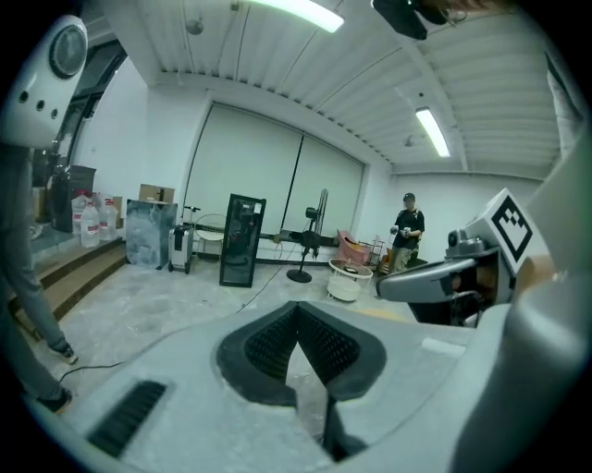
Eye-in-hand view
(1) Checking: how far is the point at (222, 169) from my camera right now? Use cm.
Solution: 206.9 cm.
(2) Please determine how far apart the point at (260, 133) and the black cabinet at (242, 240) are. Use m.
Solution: 2.007 m.
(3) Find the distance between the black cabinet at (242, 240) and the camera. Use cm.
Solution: 149.3 cm.
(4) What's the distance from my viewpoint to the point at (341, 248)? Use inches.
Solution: 106.7 in.
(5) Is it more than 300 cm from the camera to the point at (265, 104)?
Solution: No.
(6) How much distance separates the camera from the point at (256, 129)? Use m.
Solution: 2.122 m.
